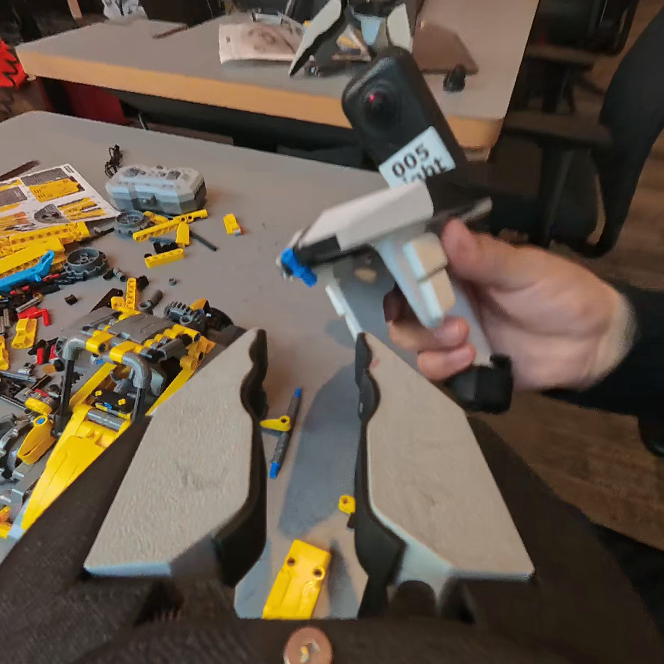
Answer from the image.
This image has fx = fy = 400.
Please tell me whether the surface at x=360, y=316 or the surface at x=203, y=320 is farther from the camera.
the surface at x=203, y=320

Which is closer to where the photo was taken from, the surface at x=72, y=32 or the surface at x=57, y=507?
the surface at x=57, y=507

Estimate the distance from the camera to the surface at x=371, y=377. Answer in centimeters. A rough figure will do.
11cm

